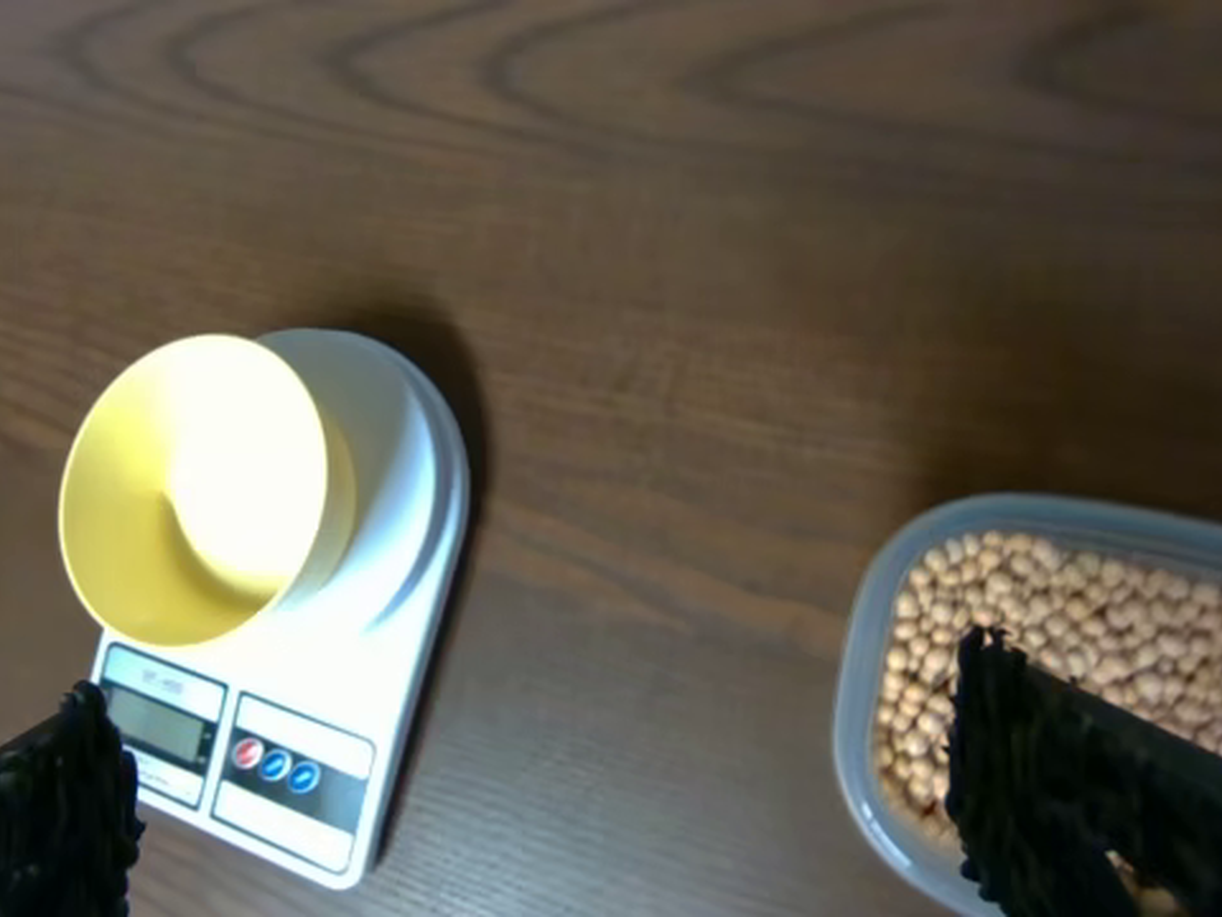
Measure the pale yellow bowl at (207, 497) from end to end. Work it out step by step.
Actual span ≈ 10.8 cm
Edges: (132, 365), (258, 610)
Apparent span = √((258 - 132)² + (610 - 365)²) = 276 px
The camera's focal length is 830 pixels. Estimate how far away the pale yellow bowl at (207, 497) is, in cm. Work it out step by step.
Depth = focal length × actual span / apparent span = 830 × 10.8 / 276 = 32.5 cm
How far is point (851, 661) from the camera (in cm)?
24.1
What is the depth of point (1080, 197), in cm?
32.0
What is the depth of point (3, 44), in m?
0.520
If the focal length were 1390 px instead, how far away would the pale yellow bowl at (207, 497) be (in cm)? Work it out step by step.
Depth = focal length × actual span / apparent span = 1390 × 10.8 / 276 = 54.4 cm
